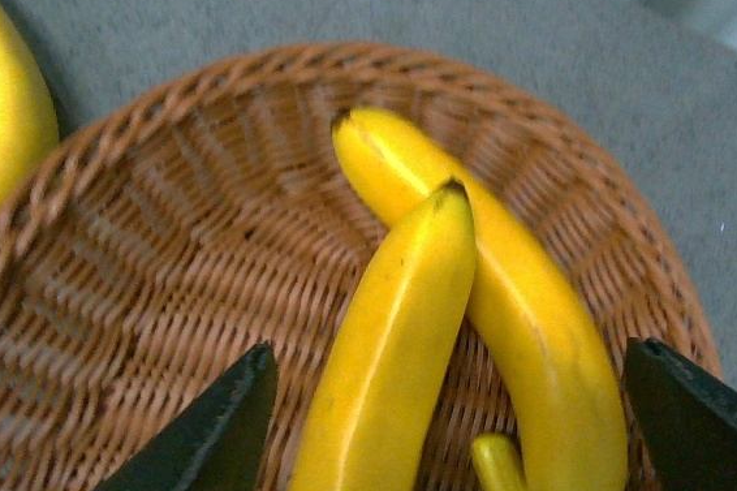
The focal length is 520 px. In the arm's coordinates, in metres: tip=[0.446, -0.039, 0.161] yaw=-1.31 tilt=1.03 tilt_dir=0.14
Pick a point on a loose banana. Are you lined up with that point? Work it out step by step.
Loose banana: at (7, 113)
Spot straight below the gripper: (375, 407)
Gap right in the picture ≈ -0.147 m
Gap up in the picture ≈ 0.111 m
Picture right, in the arm's axes = (cos(yaw), sin(yaw)) = (cos(-1.31), sin(-1.31)) = (0.258, -0.966)
Picture up, in the arm's axes = (-sin(yaw), cos(yaw)) = (0.966, 0.258)
Move = gap right · picture right + gap up · picture up = -0.147 · (0.258, -0.966) + 0.111 · (0.966, 0.258) = (0.069, 0.171) m
Goal = tip + move = (0.446, -0.039) + (0.069, 0.171) = (0.515, 0.132) m
Distance to move = √(0.069² + 0.171²) = 0.184 m
Lined up (within 0.02 m)? 0.184 ≥ 0.02, so no
